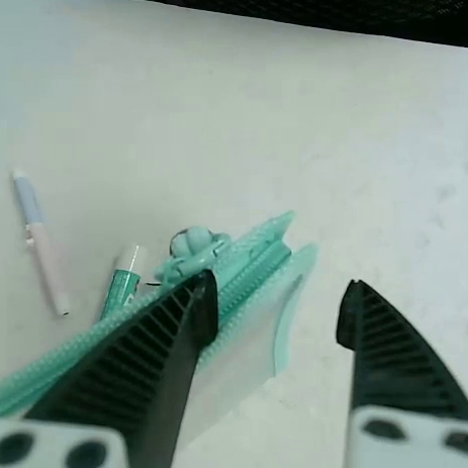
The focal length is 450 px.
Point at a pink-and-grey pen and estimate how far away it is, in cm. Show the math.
Location: (42, 240)
Opposite edges: (17, 174), (63, 315)
Span in the image = √((63 − 17)² + (315 − 174)²) = 148 px
Physical span ≈ 10.0 cm
Distance = focal length × physical span ÷ span in the image = 450 × 10.0 ÷ 148 = 30.4 cm
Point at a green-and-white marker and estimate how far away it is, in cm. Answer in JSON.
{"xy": [119, 292], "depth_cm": 27.7}
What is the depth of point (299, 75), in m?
0.314
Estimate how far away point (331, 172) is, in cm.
29.7
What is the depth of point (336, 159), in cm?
29.9
